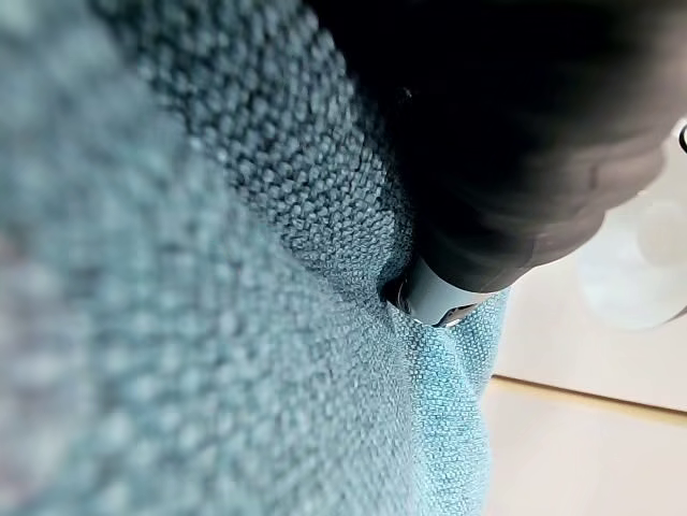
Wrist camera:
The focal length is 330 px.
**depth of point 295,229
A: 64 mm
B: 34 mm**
A

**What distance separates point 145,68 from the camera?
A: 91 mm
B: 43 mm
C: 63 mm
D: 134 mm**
B

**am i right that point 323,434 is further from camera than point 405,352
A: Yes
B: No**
B

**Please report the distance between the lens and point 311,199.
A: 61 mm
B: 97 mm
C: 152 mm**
A

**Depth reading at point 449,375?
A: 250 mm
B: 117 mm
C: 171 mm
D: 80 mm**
B

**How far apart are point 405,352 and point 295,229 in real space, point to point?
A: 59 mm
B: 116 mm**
A

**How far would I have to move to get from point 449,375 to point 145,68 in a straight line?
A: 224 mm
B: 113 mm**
B

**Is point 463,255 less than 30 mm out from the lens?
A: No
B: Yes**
A

